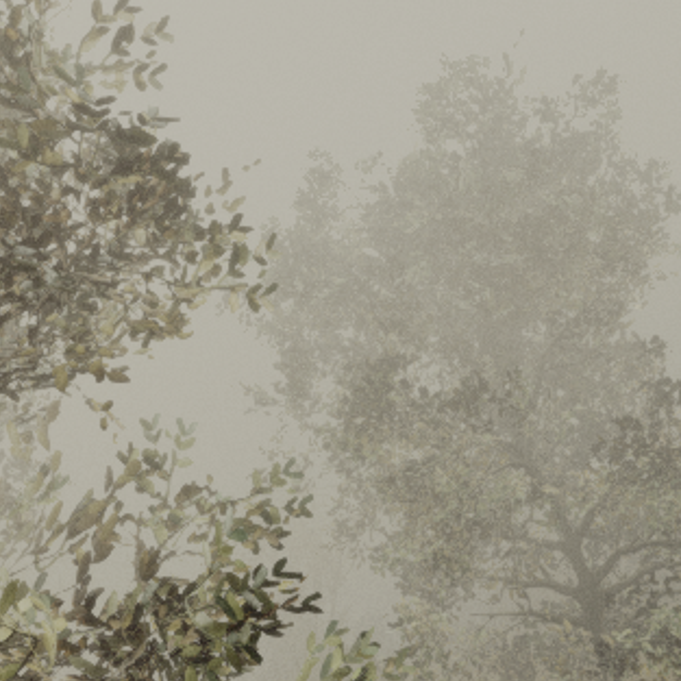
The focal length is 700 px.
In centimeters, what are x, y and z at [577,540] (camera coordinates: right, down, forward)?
(552, 449, 1601)

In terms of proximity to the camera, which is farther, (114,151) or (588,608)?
(588,608)

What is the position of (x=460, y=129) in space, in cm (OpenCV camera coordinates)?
(292, -509, 1596)

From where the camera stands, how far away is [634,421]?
41.3 feet

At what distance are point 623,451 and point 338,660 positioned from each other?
9.76 m

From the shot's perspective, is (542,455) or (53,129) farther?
(542,455)

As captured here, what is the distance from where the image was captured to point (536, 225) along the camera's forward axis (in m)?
14.6

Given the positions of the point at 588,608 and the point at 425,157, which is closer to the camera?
the point at 425,157

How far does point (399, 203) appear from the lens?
53.7ft

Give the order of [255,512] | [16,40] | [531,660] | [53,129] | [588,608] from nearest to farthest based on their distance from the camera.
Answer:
[53,129] → [16,40] → [255,512] → [588,608] → [531,660]

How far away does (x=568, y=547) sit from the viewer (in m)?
16.2

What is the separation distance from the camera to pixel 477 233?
1623cm

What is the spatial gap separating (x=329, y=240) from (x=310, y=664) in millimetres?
12876

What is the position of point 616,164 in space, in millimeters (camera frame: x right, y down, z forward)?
(6912, -4423, 16341)

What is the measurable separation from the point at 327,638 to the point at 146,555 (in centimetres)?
175

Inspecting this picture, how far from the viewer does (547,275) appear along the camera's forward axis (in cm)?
1536

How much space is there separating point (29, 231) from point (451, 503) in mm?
9572

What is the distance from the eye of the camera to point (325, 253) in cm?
1757

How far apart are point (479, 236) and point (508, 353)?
4509 millimetres

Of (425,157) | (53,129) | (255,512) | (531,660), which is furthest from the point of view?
(531,660)

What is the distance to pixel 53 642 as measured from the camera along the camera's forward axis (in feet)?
14.9
